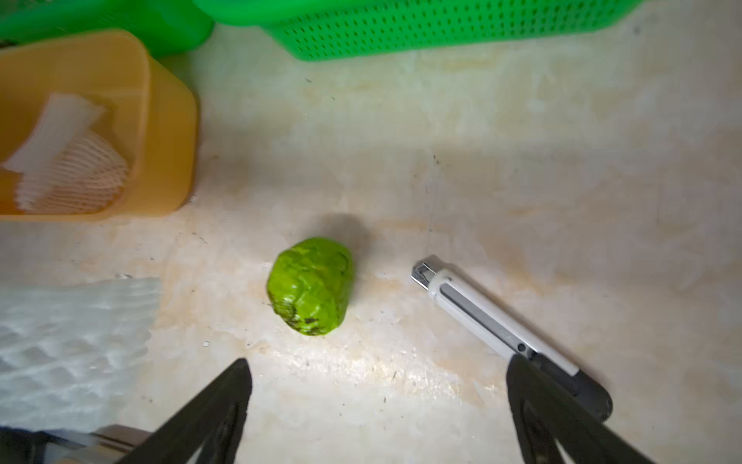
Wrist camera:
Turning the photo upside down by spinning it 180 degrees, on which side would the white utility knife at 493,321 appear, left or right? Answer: left
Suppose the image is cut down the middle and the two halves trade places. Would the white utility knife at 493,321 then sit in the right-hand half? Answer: no
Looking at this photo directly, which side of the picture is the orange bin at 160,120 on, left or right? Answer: left
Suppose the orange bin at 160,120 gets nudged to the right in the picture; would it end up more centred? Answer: yes
